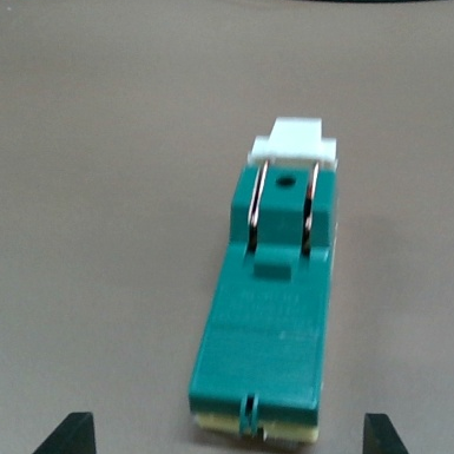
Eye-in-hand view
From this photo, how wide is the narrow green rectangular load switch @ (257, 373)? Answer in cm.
Approximately 4.2 cm
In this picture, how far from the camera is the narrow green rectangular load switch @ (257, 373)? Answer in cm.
Approximately 15.2 cm
